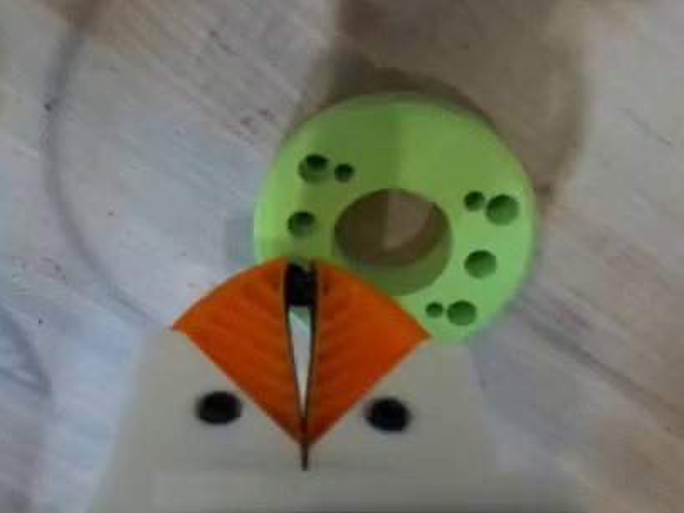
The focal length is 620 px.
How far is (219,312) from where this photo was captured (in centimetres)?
16.9

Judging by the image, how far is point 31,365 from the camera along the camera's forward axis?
0.247 m

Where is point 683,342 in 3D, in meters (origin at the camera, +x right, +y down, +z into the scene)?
(0.122, 0.031, 0.234)

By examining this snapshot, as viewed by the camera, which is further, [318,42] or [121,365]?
[121,365]

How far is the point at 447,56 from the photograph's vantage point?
18.8 centimetres

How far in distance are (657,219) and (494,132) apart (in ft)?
0.220

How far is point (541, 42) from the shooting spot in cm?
18.6

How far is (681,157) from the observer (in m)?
0.202

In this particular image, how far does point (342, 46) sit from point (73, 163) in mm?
99

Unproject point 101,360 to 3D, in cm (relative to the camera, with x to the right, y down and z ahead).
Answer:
(-9.8, 4.3, 24.5)

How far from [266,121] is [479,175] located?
0.069 meters

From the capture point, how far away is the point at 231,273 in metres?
0.224

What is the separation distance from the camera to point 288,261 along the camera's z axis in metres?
0.190

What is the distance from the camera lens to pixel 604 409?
0.819 ft

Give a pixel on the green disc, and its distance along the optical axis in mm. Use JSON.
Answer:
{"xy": [397, 234], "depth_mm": 212}

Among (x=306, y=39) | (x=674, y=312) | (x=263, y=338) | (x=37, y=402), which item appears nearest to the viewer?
(x=263, y=338)

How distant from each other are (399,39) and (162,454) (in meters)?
0.134

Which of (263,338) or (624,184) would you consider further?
(624,184)
